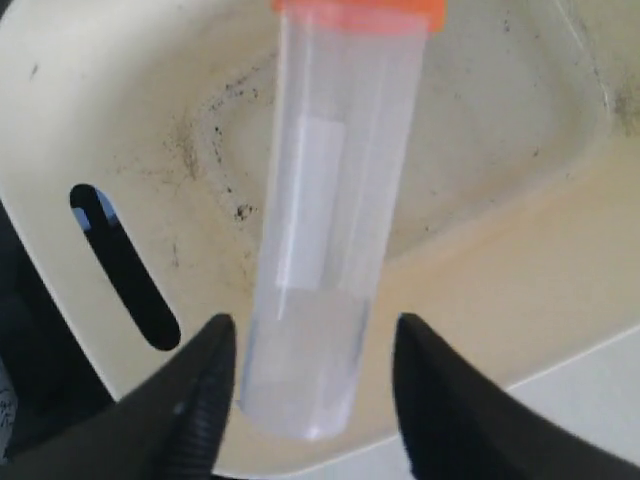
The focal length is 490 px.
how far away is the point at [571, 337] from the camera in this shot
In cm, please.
15.2 cm
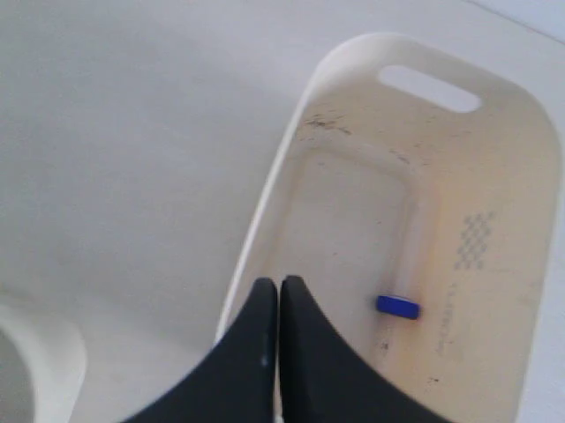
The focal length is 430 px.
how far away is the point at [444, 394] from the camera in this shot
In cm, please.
30.7 cm
